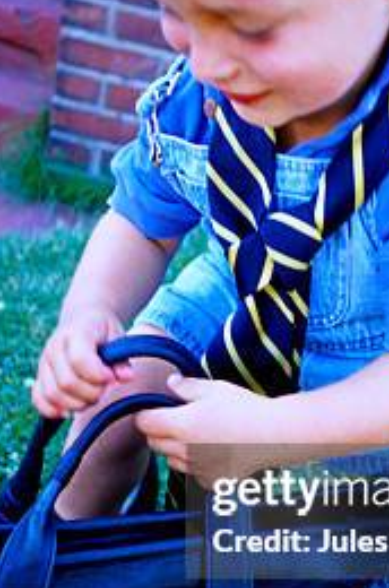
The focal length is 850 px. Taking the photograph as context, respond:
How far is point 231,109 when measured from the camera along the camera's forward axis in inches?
46.8

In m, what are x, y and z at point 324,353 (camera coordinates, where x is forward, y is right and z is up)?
(1.33, 0.21, -0.10)

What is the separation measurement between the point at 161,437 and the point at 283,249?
295 mm

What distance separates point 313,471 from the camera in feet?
6.04

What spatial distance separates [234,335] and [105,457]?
0.31 meters

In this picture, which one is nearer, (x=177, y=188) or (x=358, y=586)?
(x=358, y=586)

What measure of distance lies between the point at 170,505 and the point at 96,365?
474 mm

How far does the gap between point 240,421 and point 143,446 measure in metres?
0.40

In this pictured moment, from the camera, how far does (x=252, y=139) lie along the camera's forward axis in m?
1.16

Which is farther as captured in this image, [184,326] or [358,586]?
[184,326]

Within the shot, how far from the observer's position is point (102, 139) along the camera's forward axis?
3022 millimetres

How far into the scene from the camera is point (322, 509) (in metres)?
1.44

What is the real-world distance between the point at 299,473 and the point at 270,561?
877 millimetres

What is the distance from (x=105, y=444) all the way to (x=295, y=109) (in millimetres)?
649

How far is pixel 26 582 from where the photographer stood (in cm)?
93

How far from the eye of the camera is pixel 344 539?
1111 mm

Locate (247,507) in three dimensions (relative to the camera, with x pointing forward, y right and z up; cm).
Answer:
(102, 7, -26)

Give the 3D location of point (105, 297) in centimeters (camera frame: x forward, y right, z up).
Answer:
(137, -14, -1)

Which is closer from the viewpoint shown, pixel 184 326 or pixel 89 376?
pixel 89 376

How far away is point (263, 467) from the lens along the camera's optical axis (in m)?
1.16

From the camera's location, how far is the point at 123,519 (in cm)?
104
